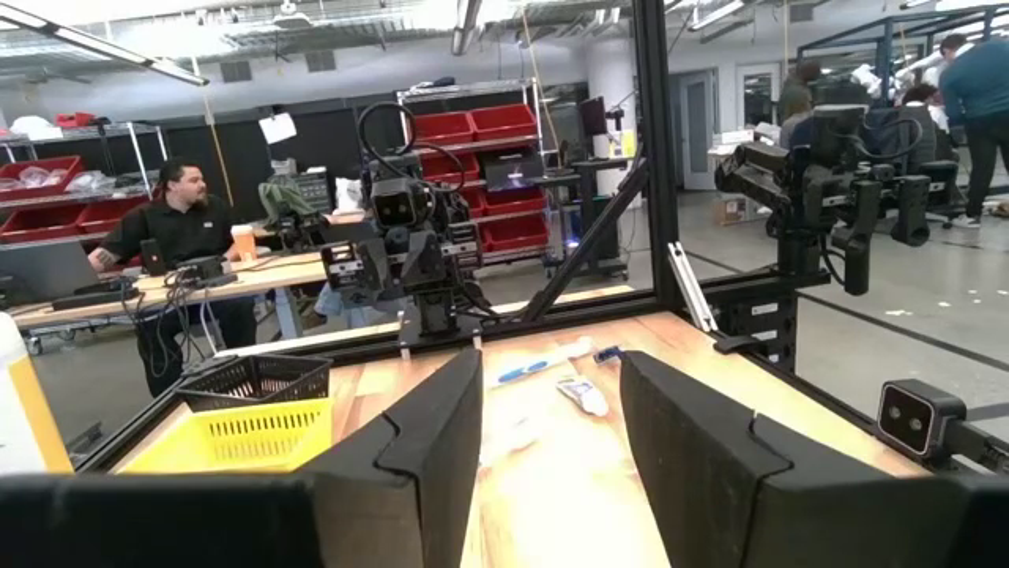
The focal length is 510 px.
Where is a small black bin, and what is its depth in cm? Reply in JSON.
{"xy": [257, 379], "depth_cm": 68.4}
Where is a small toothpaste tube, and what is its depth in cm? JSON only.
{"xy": [576, 387], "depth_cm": 56.6}
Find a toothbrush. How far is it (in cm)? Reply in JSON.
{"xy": [576, 349], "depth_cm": 68.2}
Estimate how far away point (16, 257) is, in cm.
193.4
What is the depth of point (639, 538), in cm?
35.1
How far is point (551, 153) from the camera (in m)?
4.28
